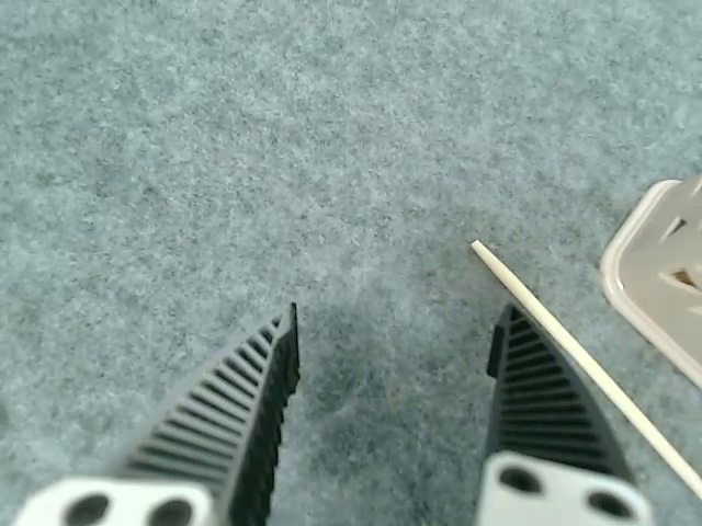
Depth reading at the surface at [388, 295]? I need it in meters. A rough figure will do.

0.18 m.

How far is the surface at [352, 283] from me, looking through this camera? I need it in meters. A rough figure will do.

0.18 m.

Does the surface at [612, 119] appear closer to the camera than the surface at [213, 36] in this picture? Return a boolean.

False

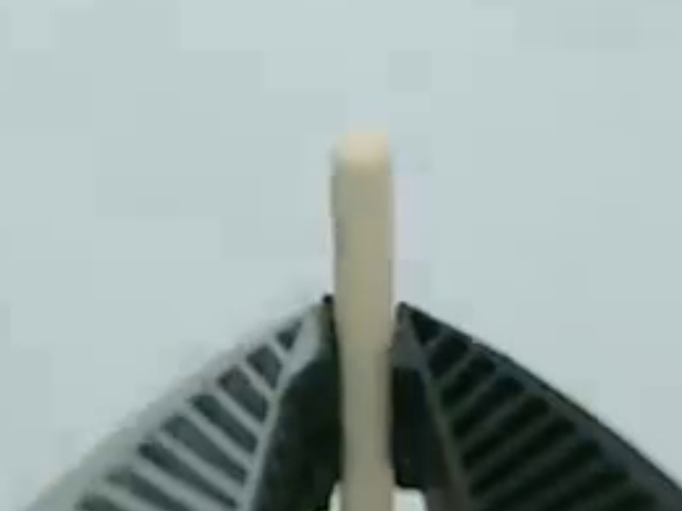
Depth reading at the surface at [436, 142]? I need it in meters. A rough figure will do.

0.45 m.

How far is the surface at [98, 360] from me, looking through this camera? I need it in meters. A rough figure will do.

0.48 m.

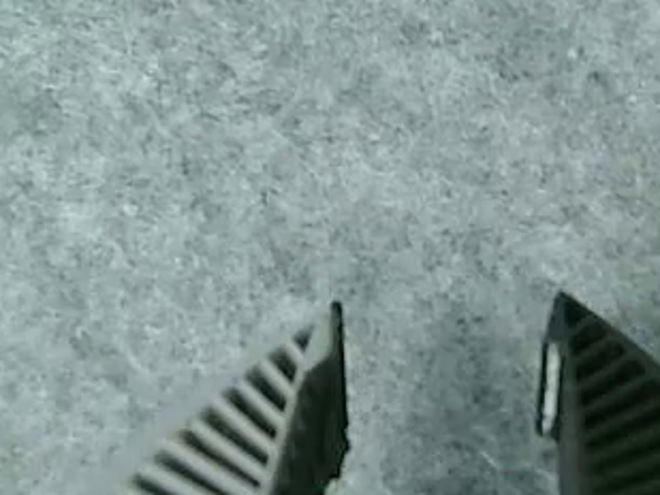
Depth reading at the surface at [468, 370]? I need it in meters. A rough figure will do.

0.16 m.

How far is the surface at [406, 355] from me, looking through this camera? I need it in meters. A rough figure will do.

0.16 m.

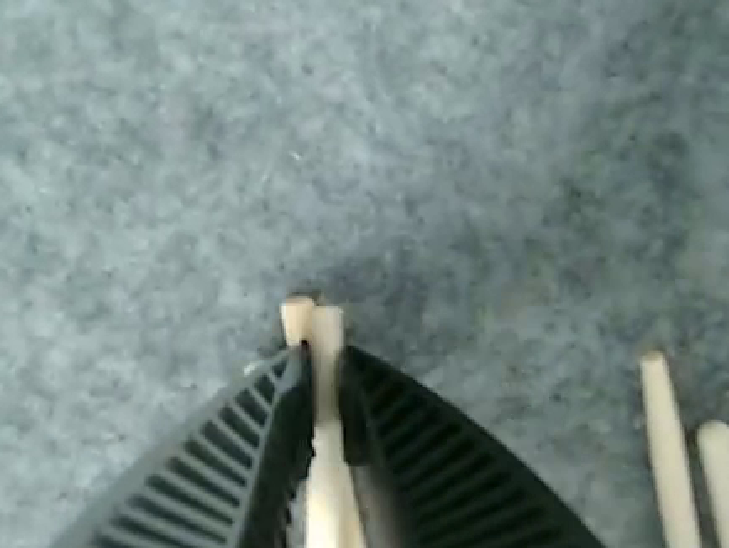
Depth reading at the surface at [39, 137]? I need it in meters. A rough figure will do.

0.11 m.

How far is the surface at [177, 68] from me, looking through this camera? I need it in meters. A rough figure will do.

0.11 m.

